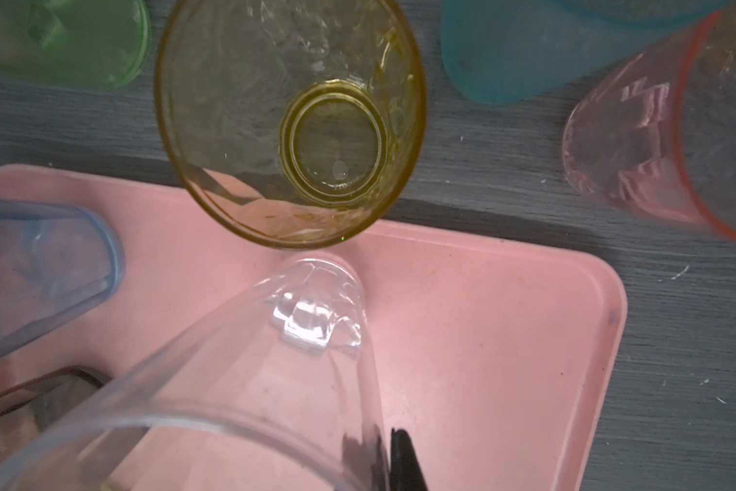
Which direction, up or down in its own view, must the hand go to point right at the dimpled teal tumbler at [584, 20]?
up
The green tumbler at [40, 22]: how far in front of the fingers, along the direction the hand points, in cm? Just the number.
8.6
Does the ray from the fingers go within 4.2 cm of the salmon-pink tray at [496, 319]? Return a boolean.
false
Along the approach direction, how far is the dimpled teal tumbler at [584, 20] past the fingertips, in cm? Just the number.
3.0
Distance from the jaw tips to the salmon-pink tray along the approach axis, in cm? Just the number.
10.3
Tell me the horizontal and vertical moves to align the end effector with the green tumbler at [40, 22]. Use cm.
left 12.8, up 10.7
What direction, left or right, puts the gripper in line with the dimpled teal tumbler at [584, 20]?
right
